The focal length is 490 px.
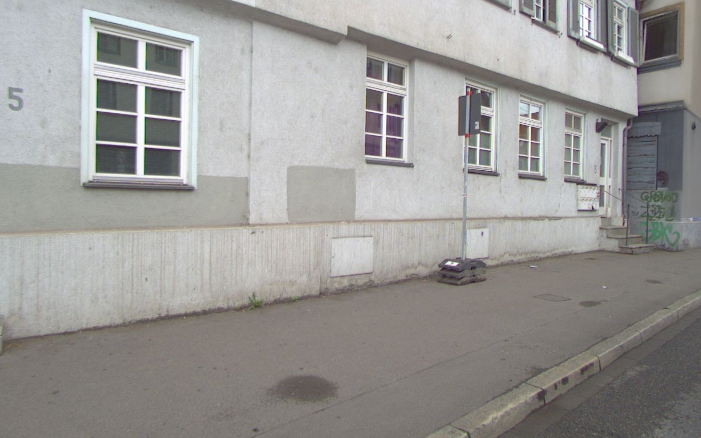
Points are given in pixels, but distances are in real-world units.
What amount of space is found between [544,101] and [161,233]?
910 cm

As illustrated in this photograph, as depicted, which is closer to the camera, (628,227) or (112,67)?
(112,67)

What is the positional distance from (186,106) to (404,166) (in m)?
3.63

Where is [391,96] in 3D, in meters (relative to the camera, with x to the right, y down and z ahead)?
(0.68, -1.97, 8.14)

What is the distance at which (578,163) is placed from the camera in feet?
40.9

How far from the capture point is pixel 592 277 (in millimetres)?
8632

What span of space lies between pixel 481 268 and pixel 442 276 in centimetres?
64

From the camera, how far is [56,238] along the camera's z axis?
4.43 metres

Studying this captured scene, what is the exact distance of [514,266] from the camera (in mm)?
9603

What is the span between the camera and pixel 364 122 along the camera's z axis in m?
7.26

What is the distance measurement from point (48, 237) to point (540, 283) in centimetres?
679

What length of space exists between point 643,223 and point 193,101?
1371 cm

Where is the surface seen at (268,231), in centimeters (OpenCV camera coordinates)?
(-102, 14, 601)

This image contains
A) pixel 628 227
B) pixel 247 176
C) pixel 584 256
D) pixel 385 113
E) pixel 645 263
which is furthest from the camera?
pixel 628 227

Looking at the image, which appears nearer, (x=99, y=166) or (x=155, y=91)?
(x=99, y=166)

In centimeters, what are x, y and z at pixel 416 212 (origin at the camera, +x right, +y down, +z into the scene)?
(108, -10, 811)

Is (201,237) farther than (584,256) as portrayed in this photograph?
No

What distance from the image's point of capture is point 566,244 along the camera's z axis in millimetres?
11546

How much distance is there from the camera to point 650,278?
878 centimetres

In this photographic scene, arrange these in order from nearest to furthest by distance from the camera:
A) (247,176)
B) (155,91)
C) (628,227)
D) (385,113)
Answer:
(155,91), (247,176), (385,113), (628,227)

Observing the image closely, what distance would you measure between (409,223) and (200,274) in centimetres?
359

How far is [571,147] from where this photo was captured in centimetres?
1220

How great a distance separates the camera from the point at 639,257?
11.5 metres
